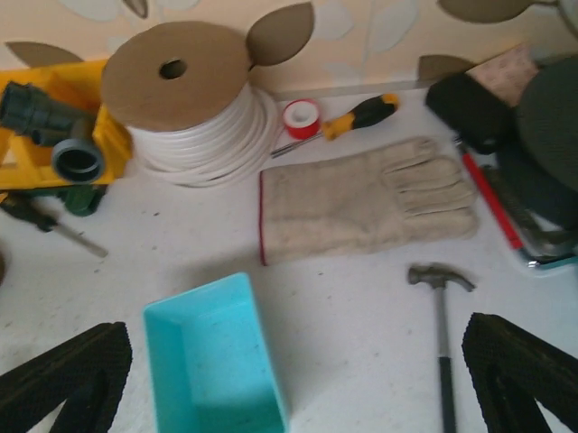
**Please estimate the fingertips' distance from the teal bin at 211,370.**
Around 307 millimeters

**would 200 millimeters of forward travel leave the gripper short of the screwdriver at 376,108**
Yes

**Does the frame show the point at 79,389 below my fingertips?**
Yes

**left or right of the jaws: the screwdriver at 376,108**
Right

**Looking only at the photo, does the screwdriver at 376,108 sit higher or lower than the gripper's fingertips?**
Higher

